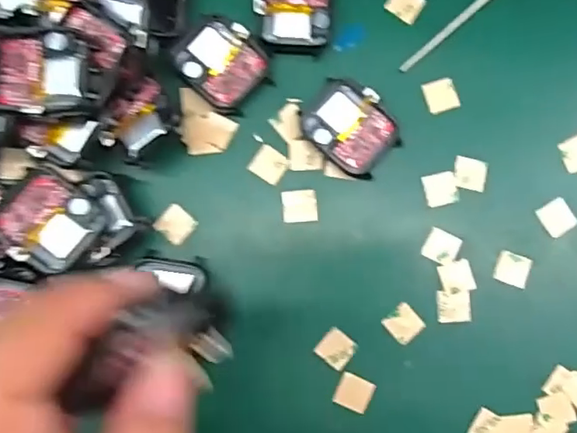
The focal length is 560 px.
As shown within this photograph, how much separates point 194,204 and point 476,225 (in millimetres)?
140

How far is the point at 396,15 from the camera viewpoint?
0.28 metres

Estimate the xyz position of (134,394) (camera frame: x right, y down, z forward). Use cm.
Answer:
(-4.1, 4.8, 15.8)

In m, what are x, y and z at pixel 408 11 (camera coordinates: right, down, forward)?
(0.063, -0.106, 0.284)

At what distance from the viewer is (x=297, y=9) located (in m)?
0.28

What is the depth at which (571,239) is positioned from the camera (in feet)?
0.88

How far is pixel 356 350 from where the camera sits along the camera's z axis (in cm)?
27.2

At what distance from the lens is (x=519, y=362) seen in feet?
0.87

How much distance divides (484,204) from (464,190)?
0.01m

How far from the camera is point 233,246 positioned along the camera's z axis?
0.28 meters

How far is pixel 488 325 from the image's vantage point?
268 mm

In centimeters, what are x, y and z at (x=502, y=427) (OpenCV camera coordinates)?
(10.3, 10.2, 26.3)

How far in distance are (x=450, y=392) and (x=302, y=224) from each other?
0.11 metres

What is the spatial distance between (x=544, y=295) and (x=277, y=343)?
5.27 inches

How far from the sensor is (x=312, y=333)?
27.5 centimetres

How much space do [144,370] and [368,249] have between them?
0.14 m

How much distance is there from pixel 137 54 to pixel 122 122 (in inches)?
1.24

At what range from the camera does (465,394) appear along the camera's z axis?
0.874 ft
